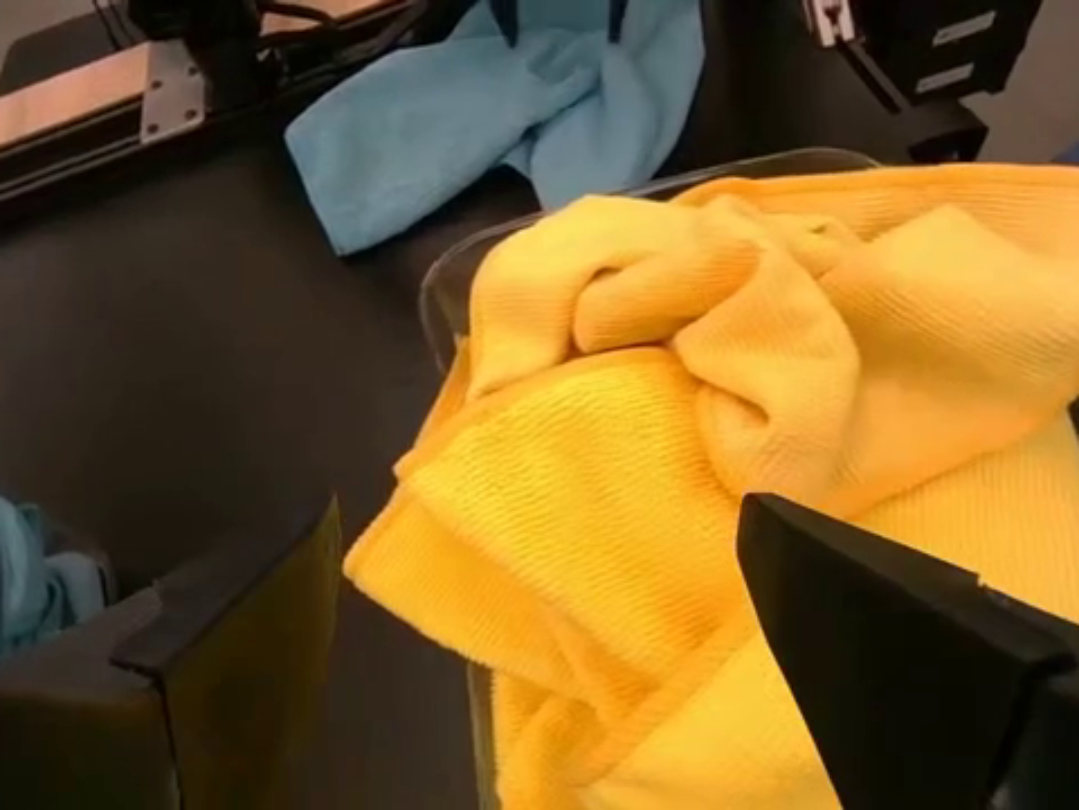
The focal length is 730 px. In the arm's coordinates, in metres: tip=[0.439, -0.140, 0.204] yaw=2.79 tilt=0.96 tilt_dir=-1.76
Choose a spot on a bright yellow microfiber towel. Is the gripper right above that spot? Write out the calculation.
Bright yellow microfiber towel: at (814, 338)
Where the gripper would land: (594, 669)
Error right in the picture ≈ 0.054 m
Error up in the picture ≈ 0.051 m
Picture right, in the arm's axes = (cos(yaw), sin(yaw)) = (cos(2.79), sin(2.79)) = (-0.939, 0.344)
Picture up, in the arm's axes = (-sin(yaw), cos(yaw)) = (-0.344, -0.939)
Move = error right × picture right + error up × picture up = 0.054 × (-0.939, 0.344) + 0.051 × (-0.344, -0.939) = (-0.068, -0.029) m
Target = tip + move = (0.439, -0.140) + (-0.068, -0.029) = (0.371, -0.169) m
Length of the move = √((-0.068)² + (-0.029)²) = 0.074 m
Lined up (within 0.02 m)? 0.074 ≥ 0.02, so no
